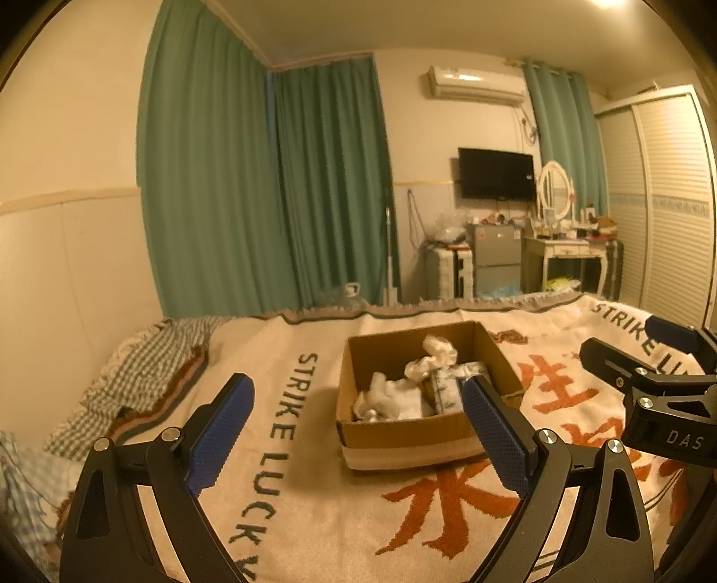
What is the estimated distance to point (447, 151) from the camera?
1.956 metres

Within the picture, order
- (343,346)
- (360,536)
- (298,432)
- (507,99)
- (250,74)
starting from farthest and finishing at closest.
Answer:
1. (507,99)
2. (250,74)
3. (343,346)
4. (298,432)
5. (360,536)

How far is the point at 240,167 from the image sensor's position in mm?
1453

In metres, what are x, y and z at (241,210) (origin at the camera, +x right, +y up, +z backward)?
(-0.674, 0.539, -1.478)

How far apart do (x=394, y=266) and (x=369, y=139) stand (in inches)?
43.77

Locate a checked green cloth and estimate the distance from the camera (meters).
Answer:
[148, 368], 0.531 meters

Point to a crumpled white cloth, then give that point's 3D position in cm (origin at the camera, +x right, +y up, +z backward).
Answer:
(433, 357), at (11.4, -8.2, -38.9)

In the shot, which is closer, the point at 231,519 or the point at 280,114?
the point at 231,519

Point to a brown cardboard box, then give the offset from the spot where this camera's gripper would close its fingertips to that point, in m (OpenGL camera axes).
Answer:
(403, 433), offset (0.051, -0.103, -0.132)

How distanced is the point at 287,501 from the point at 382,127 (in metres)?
2.415

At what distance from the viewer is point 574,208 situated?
1.849m

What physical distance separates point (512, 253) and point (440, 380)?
184.2cm

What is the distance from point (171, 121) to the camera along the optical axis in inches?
30.61

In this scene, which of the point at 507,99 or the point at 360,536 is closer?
the point at 360,536

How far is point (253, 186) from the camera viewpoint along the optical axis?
1.639 m

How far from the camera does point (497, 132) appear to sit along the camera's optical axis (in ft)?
6.012

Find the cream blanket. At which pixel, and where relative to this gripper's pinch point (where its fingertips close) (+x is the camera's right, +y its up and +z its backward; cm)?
[314,507], offset (-4.9, -21.5, -13.4)

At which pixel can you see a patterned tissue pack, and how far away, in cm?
(448,386), 34.5 cm

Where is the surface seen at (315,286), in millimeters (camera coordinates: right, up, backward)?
(-354, 131, -2438)

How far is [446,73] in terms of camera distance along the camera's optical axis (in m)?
1.578

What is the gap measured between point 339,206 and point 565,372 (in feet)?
6.969

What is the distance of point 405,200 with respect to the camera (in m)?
2.133
